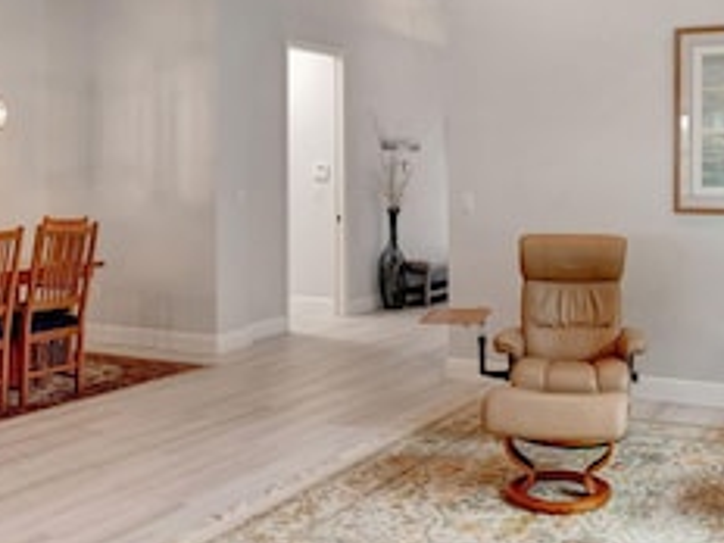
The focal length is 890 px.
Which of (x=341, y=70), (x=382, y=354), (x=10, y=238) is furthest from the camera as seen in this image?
(x=341, y=70)

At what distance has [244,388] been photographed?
5891 mm

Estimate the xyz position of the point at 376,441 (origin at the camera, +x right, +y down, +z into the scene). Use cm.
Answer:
(11, 84, 464)

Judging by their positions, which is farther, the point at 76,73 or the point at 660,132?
the point at 76,73

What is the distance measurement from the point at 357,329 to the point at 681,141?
3.74 metres

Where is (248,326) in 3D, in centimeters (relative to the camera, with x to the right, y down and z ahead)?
(-82, 40, 733)

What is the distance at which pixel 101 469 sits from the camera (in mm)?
4461

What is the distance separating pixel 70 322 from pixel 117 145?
6.13 feet

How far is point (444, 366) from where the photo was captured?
6.08 metres

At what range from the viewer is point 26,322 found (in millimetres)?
5724

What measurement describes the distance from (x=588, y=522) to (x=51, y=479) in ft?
7.86

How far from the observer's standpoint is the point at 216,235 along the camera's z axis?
6.98m

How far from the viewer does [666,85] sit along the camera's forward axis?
4827 mm

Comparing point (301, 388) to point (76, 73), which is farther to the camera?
point (76, 73)

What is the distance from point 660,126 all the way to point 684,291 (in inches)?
37.9

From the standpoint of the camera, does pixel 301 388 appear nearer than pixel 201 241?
Yes

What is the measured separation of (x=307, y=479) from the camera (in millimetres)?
4132

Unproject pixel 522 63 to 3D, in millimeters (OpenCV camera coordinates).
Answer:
(1005, -1288, 5340)

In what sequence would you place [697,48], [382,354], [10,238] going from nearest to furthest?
[697,48], [10,238], [382,354]

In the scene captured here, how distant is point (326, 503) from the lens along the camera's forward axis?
381cm

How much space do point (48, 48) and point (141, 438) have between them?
4.07m

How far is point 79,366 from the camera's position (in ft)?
19.9

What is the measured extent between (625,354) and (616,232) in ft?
3.95
